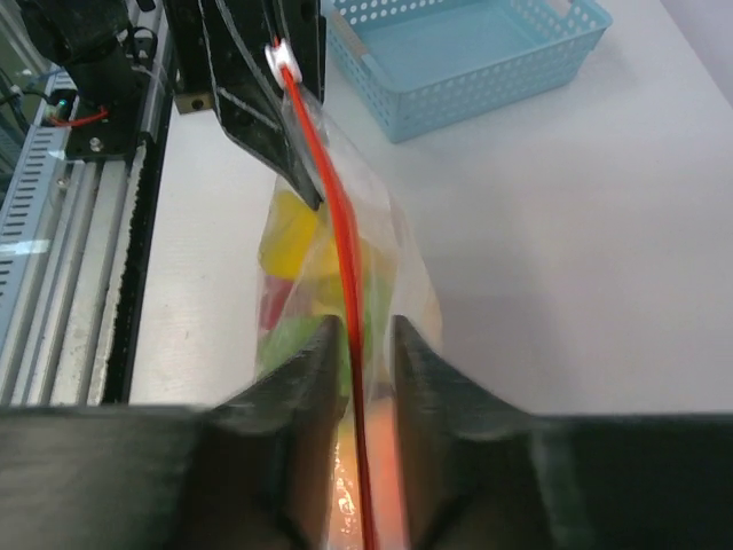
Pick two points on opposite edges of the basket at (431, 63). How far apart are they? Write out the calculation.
Physical size ≈ 28.5 cm
Edge pixels: (343, 71), (576, 71)
Apparent size = 576 - 343 = 233 px
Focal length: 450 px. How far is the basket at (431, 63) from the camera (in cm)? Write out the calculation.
Depth = focal length × physical size / apparent size = 450 × 28.5 / 233 = 55.0 cm
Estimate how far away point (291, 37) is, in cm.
18.8
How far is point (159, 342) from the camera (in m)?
0.390
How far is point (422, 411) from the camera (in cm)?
7.7
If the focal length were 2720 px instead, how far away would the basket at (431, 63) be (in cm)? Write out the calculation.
Depth = focal length × physical size / apparent size = 2720 × 28.5 / 233 = 332.7 cm
